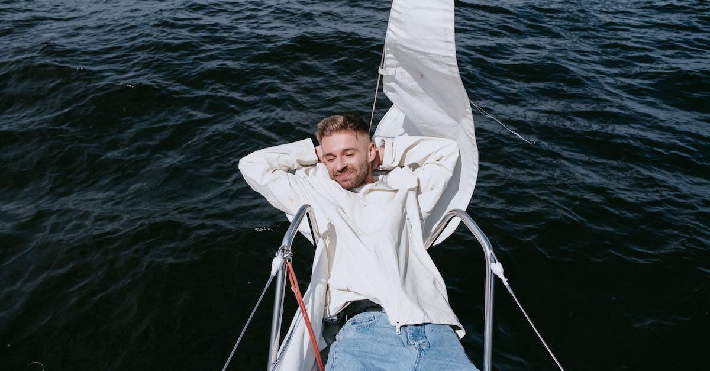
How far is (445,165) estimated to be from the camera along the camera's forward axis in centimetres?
366

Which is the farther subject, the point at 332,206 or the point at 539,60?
the point at 539,60

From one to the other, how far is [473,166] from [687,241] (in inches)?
135

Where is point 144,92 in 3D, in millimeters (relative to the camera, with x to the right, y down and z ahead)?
(-4030, -1780, 8508)

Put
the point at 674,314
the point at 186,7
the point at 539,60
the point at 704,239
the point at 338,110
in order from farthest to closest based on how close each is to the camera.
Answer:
1. the point at 186,7
2. the point at 539,60
3. the point at 338,110
4. the point at 704,239
5. the point at 674,314

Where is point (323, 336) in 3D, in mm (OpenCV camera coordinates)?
(-225, 1099, 3221)

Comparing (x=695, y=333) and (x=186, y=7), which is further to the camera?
(x=186, y=7)

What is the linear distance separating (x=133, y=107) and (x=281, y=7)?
6843 mm

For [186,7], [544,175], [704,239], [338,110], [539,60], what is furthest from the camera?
[186,7]

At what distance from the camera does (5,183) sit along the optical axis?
21.0 ft

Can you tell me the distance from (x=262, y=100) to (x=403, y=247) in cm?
608

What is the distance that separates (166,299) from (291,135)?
362cm

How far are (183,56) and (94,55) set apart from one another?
195 cm

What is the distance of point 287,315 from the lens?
4.64 m

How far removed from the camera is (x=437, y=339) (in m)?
2.81

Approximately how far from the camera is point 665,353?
4309mm

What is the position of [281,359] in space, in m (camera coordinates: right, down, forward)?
(-0.45, 1.07, 2.74)

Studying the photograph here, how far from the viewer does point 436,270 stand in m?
3.28

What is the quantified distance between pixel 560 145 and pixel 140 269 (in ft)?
21.2

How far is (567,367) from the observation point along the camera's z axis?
420cm

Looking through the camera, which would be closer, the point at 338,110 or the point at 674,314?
the point at 674,314

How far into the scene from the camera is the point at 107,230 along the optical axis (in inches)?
219

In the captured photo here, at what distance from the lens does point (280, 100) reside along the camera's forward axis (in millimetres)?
8539
